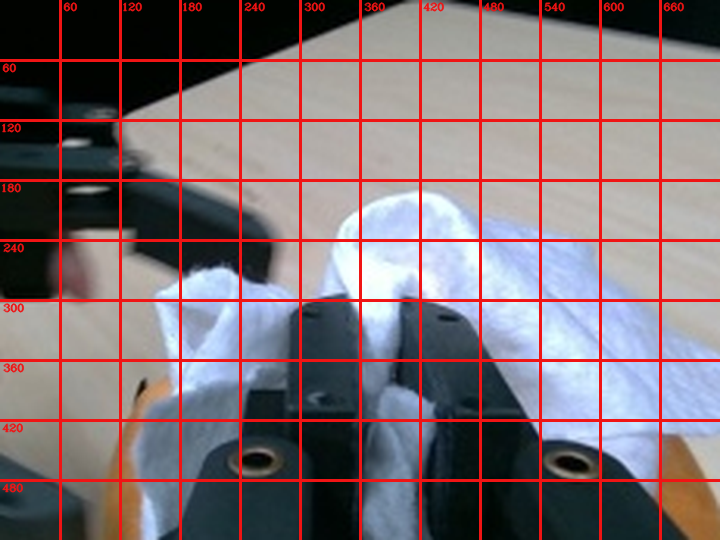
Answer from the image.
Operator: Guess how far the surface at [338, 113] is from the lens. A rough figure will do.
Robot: I'd estimate 0.50 m.
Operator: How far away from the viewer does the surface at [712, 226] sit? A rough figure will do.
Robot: Close to 0.34 m.
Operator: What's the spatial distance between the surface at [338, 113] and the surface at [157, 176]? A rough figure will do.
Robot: Looks like 0.34 m.
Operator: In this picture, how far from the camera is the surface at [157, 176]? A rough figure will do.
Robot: The depth is 0.17 m.
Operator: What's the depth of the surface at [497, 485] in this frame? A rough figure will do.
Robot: Approximately 0.08 m.
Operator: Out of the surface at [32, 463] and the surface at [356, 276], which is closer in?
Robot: The surface at [356, 276] is in front.
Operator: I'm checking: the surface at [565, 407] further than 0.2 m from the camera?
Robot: No.
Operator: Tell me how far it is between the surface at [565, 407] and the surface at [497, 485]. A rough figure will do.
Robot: Roughly 0.03 m in a straight line.
